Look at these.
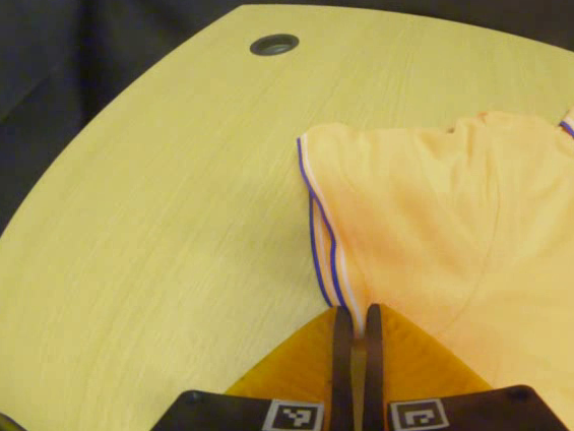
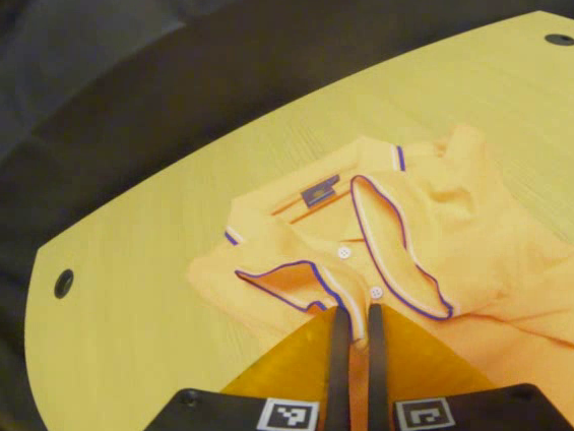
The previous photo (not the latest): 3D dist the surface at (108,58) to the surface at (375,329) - 852 millimeters
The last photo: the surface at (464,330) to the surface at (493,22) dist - 610 millimeters
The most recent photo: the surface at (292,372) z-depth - 99 millimeters
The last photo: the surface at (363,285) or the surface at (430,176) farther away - the surface at (430,176)
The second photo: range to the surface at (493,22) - 410 millimeters
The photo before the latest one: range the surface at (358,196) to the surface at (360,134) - 60 millimeters
